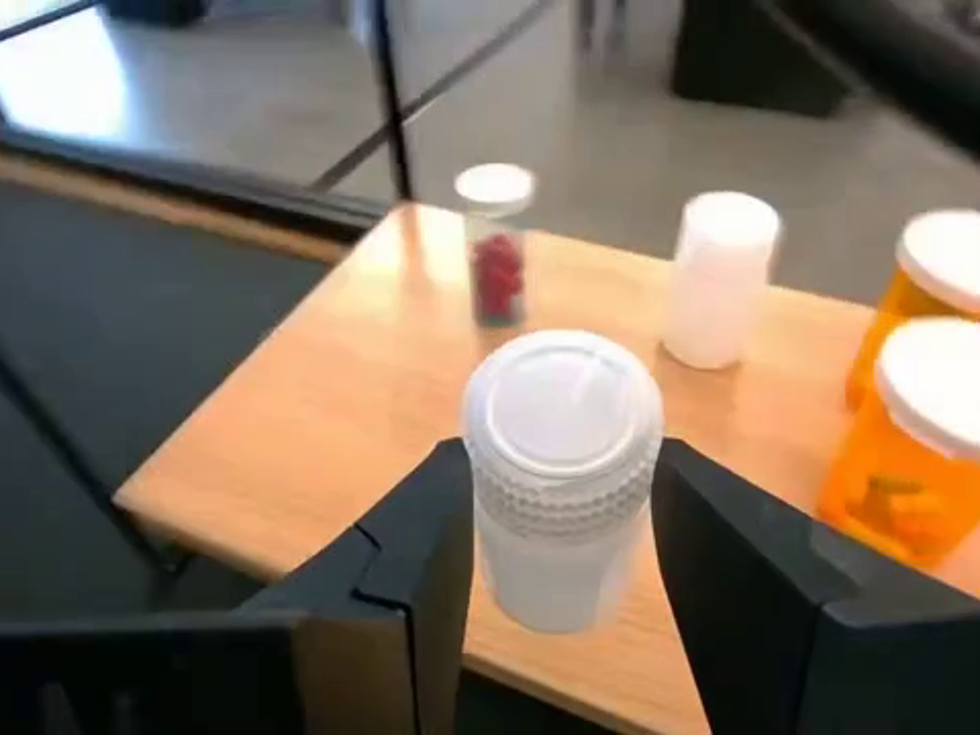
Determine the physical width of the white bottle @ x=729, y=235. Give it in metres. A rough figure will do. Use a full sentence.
A gripper closing on the white bottle @ x=729, y=235 needs an opening of about 0.03 meters.
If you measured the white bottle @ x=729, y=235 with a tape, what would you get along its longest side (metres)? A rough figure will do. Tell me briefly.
Physically, the white bottle @ x=729, y=235 is about 0.06 meters in length.
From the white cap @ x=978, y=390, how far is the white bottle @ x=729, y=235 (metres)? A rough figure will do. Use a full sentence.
The distance of the white cap @ x=978, y=390 from the white bottle @ x=729, y=235 is about 0.09 meters.
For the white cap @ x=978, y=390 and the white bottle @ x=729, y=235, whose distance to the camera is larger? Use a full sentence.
Checking the white cap @ x=978, y=390 against the white bottle @ x=729, y=235, the farther from the camera turns out to be the white bottle.
